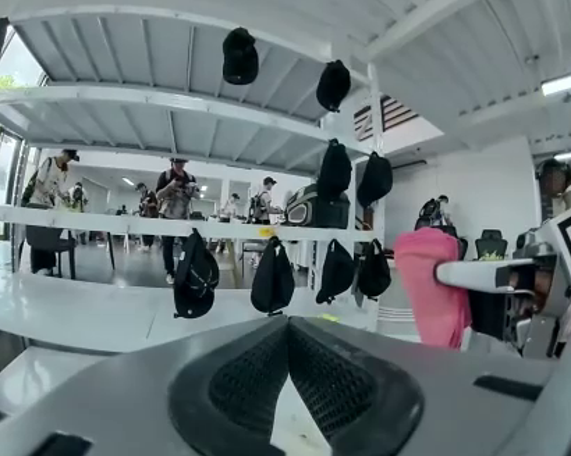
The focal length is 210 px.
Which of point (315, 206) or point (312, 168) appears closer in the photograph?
point (315, 206)

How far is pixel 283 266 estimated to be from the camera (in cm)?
69.9

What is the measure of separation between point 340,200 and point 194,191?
72.24 inches

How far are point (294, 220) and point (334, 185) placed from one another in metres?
0.369

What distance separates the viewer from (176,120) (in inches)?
28.49

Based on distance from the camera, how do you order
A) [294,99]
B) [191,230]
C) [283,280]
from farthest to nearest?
1. [294,99]
2. [283,280]
3. [191,230]

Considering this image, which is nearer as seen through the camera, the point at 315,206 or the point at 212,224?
the point at 212,224

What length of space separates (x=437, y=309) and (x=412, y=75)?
2915mm

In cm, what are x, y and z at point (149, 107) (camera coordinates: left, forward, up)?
(49.1, 61.1, 43.2)

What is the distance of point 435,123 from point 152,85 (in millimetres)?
3433

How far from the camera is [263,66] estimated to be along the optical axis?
0.904m

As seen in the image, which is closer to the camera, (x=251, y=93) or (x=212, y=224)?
(x=212, y=224)

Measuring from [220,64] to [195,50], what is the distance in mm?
154

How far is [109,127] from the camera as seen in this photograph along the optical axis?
28.72 inches

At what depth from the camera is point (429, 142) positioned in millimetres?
3309

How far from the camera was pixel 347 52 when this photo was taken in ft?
4.852

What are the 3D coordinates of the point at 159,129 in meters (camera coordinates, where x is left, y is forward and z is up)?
(0.573, 0.810, 0.442)

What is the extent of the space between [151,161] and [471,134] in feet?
22.480

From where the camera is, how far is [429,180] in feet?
12.846

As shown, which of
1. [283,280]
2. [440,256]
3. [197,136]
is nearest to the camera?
[440,256]

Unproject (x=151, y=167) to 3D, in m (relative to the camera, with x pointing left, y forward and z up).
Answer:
(3.439, 4.692, 1.525)

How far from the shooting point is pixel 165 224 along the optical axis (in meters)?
0.579

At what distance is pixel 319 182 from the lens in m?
0.803
